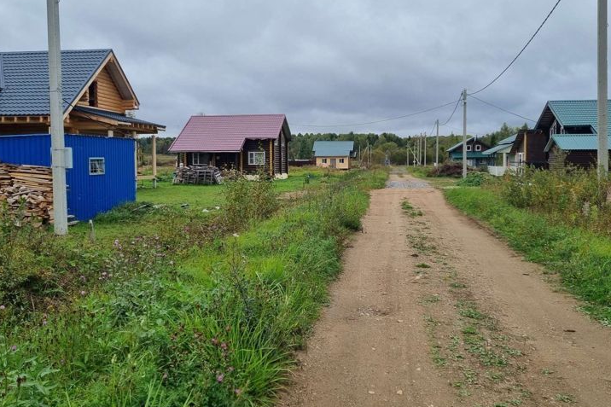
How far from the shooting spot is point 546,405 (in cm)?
362

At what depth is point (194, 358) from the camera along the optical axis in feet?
11.2

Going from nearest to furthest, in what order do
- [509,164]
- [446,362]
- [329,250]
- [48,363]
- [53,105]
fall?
[48,363] < [446,362] < [329,250] < [53,105] < [509,164]

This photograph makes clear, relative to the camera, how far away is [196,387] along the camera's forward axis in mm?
3203

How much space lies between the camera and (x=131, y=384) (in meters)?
3.10

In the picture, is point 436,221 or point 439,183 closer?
point 436,221

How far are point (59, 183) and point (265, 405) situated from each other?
8.47 m

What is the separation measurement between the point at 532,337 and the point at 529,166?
1258cm

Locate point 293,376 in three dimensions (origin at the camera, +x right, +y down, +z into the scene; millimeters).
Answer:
(-91, 1394, 4112)

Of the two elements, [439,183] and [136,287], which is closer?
[136,287]

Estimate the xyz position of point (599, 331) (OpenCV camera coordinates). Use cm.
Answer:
(300, 131, 514)

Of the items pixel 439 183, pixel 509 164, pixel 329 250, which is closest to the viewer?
pixel 329 250

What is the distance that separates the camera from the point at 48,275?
21.9 ft

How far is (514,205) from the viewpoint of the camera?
48.6 ft

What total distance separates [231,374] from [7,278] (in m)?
3.80

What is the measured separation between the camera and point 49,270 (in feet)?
22.3

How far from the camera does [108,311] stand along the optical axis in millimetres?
4156

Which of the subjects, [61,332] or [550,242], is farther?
[550,242]

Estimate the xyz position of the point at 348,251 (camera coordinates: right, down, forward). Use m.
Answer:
(0.81, 0.89, 9.45)

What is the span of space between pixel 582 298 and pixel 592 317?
79 cm

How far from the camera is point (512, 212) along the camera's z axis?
13.2m

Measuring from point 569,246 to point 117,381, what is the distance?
300 inches

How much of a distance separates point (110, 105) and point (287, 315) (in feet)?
70.3
